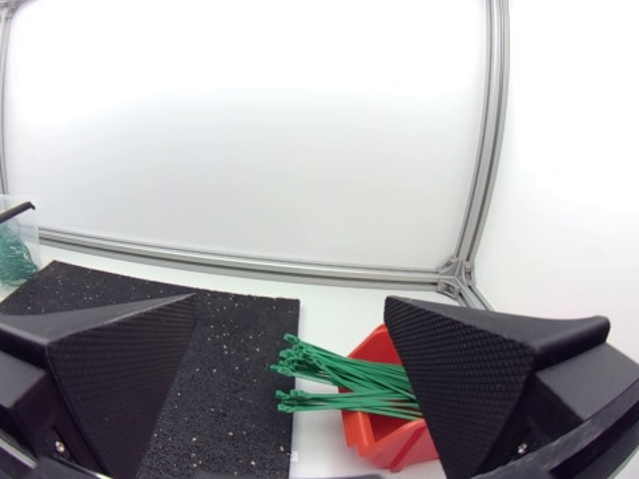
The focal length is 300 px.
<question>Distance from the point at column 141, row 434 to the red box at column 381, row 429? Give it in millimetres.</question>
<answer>339 mm.</answer>
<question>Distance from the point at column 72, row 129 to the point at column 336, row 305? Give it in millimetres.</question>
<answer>753 mm.</answer>
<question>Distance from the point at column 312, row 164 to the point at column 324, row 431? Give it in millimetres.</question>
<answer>477 mm.</answer>
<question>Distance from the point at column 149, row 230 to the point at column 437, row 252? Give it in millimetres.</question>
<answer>685 mm.</answer>
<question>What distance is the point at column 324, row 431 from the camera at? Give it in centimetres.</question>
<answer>32.0 cm.</answer>
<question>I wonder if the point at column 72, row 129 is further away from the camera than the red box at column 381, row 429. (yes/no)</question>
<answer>Yes.</answer>
